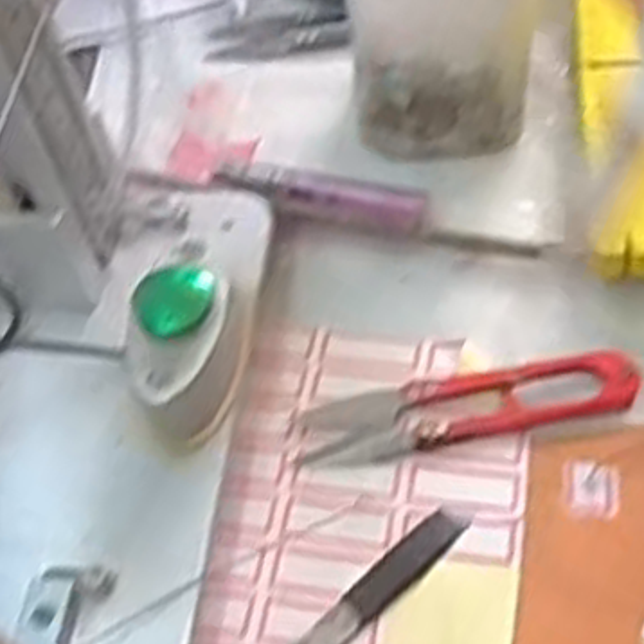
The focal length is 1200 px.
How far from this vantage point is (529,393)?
1.180 feet

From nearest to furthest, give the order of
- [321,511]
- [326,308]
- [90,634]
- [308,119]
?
[90,634]
[321,511]
[326,308]
[308,119]

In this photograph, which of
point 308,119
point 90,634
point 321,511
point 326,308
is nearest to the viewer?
point 90,634

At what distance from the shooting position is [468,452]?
35.2 centimetres

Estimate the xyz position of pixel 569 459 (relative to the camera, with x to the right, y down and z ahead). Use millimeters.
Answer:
(71, 39, 349)

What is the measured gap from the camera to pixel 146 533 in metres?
0.333

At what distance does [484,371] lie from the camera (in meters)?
0.366

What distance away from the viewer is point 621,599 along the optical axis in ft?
1.072

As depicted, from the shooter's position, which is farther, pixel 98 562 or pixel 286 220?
pixel 286 220

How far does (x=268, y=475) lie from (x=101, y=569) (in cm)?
5.7

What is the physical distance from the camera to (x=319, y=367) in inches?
14.93

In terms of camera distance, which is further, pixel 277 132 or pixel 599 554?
pixel 277 132

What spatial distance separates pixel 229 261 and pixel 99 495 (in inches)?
3.37

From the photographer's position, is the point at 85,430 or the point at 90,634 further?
the point at 85,430

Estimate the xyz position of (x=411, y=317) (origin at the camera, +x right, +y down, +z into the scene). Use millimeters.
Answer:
(29, -2, 388)

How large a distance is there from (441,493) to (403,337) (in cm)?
5.8

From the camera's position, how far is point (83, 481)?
0.345 m

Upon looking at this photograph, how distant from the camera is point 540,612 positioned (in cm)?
32.6

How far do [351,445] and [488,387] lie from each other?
45 mm

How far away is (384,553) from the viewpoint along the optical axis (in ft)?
1.118

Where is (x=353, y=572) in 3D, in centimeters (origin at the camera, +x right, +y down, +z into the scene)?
(0.9, 6.8, 33.8)

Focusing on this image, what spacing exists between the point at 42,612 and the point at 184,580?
0.122 feet

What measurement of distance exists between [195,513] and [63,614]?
4.3cm
